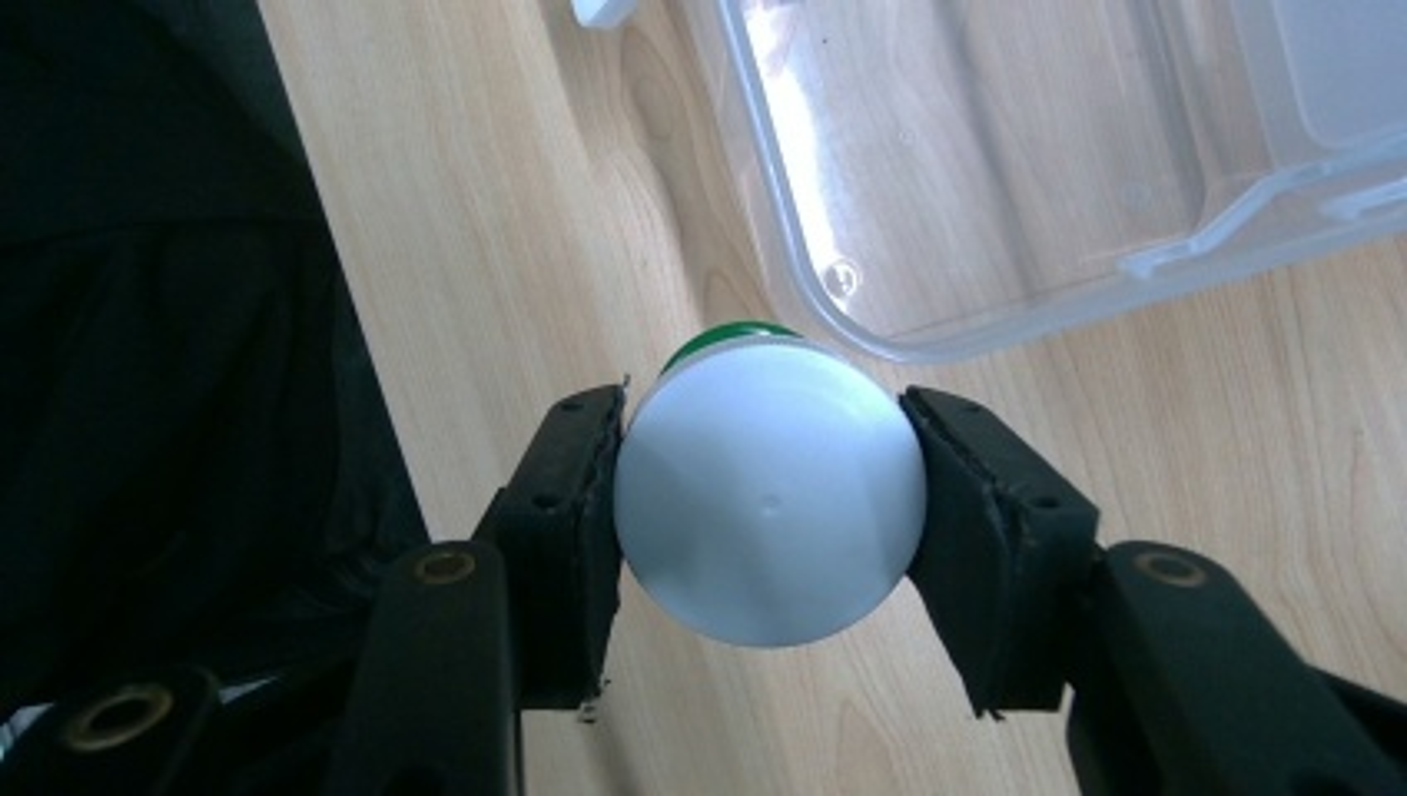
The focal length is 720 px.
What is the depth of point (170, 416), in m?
0.31
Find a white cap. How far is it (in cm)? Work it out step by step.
Location: (768, 465)
Endpoints: (769, 339), (769, 645)
Span in the image = 645 - 339 = 306 px
Actual span ~ 3.7 cm
Depth = focal length * actual span / span in the image = 720 * 3.7 / 306 = 8.7 cm
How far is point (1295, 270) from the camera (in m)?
0.28
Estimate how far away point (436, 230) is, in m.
0.27
